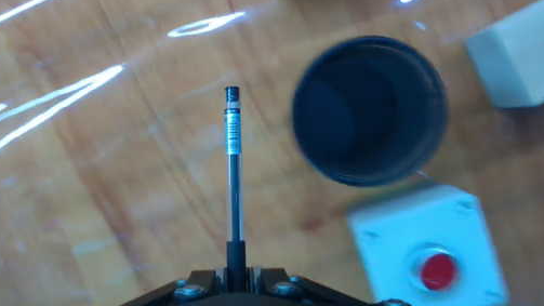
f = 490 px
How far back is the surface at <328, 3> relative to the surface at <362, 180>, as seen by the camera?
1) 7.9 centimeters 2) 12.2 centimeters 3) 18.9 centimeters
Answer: 1)
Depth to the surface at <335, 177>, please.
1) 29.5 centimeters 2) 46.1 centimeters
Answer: 1)
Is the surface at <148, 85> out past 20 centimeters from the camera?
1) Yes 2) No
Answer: 1)
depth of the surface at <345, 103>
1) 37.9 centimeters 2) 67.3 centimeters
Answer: 1)
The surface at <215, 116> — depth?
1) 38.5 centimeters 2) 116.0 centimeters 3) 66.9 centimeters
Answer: 1)
